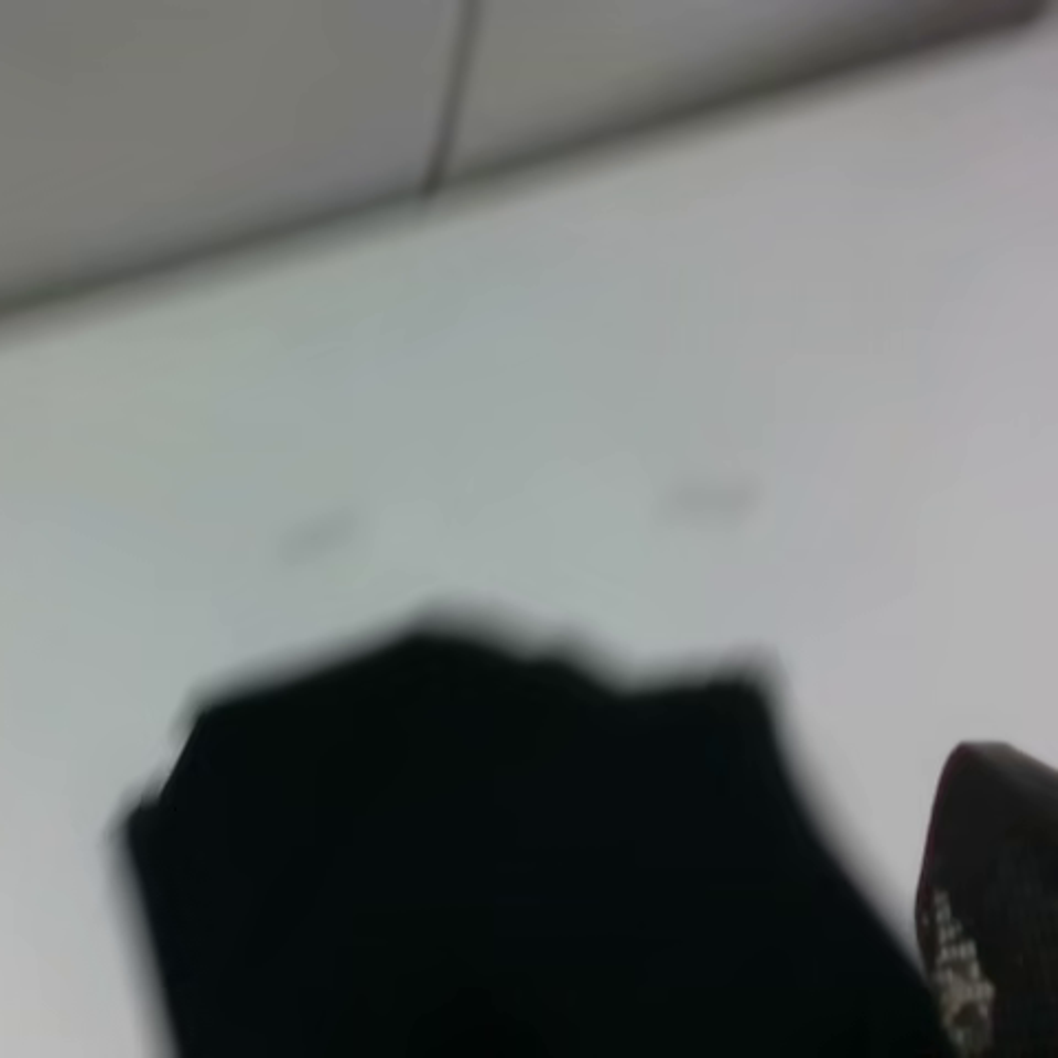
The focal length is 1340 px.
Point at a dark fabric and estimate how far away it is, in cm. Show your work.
Location: (428, 847)
Opposite edges: (131, 846), (821, 846)
Apparent span = 821 - 131 = 690 px
True span: about 19.1 cm
Distance = focal length * true span / apparent span = 1340 * 19.1 / 690 = 37.1 cm
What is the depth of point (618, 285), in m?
0.523
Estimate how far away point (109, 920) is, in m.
0.341
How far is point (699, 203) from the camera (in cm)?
56.6
